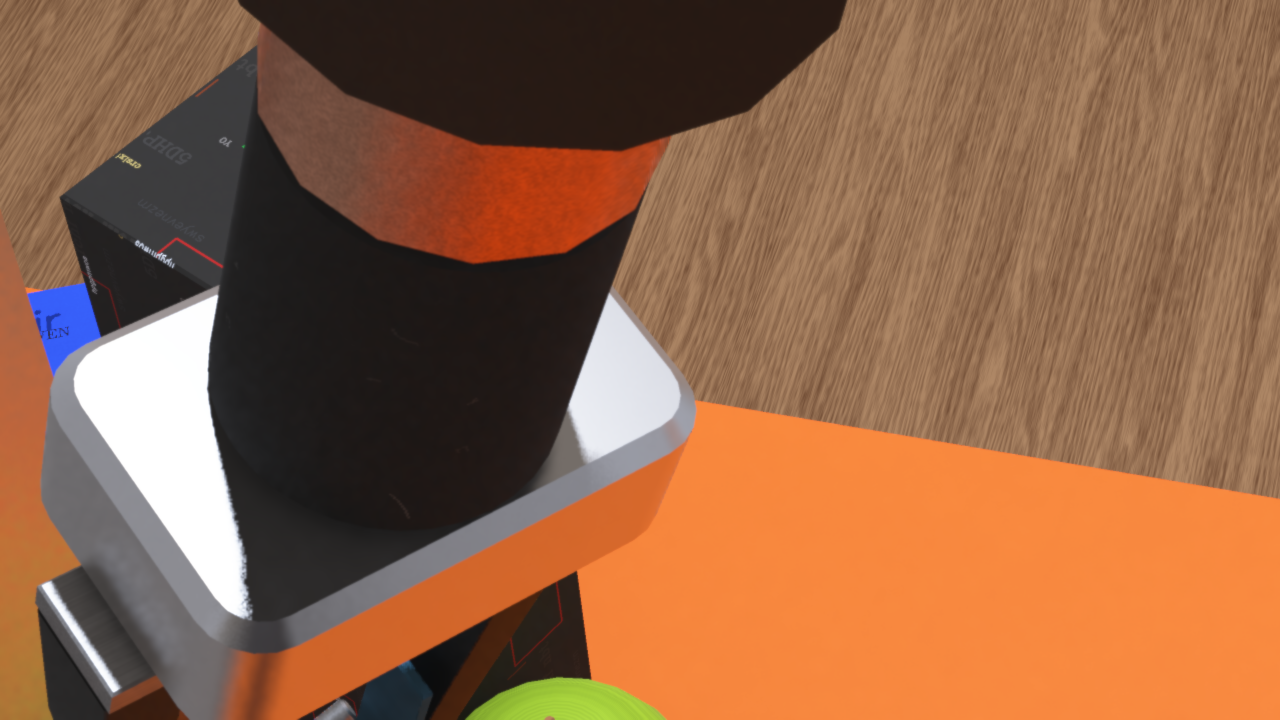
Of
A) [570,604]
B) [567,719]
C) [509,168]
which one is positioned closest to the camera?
[509,168]

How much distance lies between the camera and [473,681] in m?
0.53

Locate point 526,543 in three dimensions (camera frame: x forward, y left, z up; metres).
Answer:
(0.431, 0.016, -0.026)

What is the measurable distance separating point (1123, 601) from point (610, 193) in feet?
1.49

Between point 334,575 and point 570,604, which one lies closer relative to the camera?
point 334,575

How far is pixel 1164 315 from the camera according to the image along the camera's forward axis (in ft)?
6.80

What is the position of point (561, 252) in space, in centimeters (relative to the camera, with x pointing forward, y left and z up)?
(36.6, 1.0, 1.3)

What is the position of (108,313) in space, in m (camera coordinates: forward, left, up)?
(0.665, 0.118, 0.010)

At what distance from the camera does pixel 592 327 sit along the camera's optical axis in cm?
39.9

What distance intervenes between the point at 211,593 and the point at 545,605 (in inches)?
13.30

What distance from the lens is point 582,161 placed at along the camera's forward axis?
0.35m

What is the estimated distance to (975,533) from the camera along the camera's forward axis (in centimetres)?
80.9

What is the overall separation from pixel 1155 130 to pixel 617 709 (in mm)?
1557

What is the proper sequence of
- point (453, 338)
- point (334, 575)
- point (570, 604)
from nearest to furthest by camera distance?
point (453, 338)
point (334, 575)
point (570, 604)

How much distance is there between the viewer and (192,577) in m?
0.41

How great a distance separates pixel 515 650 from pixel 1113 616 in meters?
0.16

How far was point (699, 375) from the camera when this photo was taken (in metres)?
2.06

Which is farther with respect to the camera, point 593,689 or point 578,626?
point 578,626

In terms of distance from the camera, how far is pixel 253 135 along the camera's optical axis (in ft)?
1.24

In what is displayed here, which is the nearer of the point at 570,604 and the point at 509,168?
the point at 509,168

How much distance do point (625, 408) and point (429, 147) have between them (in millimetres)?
100

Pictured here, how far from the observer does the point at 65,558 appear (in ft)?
1.78

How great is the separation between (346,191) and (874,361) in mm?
1714
